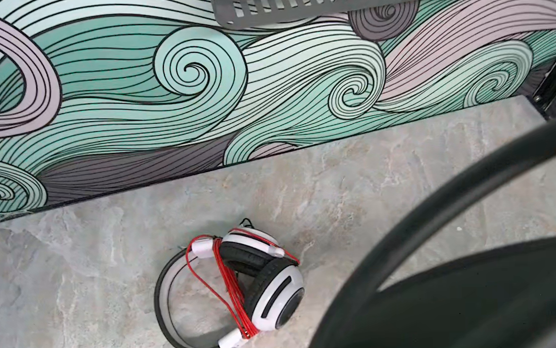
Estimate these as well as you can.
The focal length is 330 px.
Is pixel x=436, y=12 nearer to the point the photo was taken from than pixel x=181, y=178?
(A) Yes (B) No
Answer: A
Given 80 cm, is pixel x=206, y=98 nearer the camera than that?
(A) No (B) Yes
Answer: B
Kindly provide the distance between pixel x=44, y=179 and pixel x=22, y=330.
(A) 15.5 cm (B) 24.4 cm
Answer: B
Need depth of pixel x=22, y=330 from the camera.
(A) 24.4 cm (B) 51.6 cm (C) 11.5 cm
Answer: B
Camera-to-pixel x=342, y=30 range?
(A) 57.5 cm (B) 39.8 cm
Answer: A
